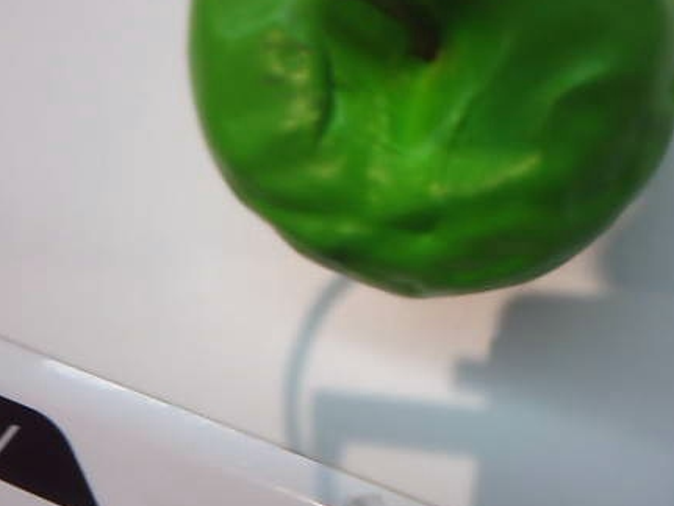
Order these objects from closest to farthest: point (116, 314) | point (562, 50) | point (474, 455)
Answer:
1. point (562, 50)
2. point (474, 455)
3. point (116, 314)

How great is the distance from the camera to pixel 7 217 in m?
0.206

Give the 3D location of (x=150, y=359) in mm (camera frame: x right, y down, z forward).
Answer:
(-50, 29, 198)

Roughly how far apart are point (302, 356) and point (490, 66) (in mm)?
111

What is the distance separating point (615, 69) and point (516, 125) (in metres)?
0.014

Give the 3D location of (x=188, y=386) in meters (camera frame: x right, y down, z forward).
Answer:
(-0.040, 0.036, 0.196)

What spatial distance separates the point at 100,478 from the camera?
0.210 meters

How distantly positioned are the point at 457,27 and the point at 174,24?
4.20 inches

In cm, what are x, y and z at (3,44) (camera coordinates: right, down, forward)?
(-8.6, -5.4, 19.6)

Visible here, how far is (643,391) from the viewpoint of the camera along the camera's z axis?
15.5 centimetres

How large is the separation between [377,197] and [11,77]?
141 mm

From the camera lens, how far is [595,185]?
3.67 inches

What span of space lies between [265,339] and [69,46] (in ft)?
0.294

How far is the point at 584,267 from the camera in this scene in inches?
6.08

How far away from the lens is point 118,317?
0.199 meters

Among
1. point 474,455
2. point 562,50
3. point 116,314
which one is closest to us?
point 562,50

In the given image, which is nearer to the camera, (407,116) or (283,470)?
(407,116)

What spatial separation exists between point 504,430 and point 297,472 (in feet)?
0.185

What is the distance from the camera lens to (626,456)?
15.9cm

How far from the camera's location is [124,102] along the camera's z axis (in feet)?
0.612

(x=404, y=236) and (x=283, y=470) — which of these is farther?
(x=283, y=470)

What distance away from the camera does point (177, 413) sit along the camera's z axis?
0.648 feet

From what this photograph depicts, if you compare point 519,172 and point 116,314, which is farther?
point 116,314
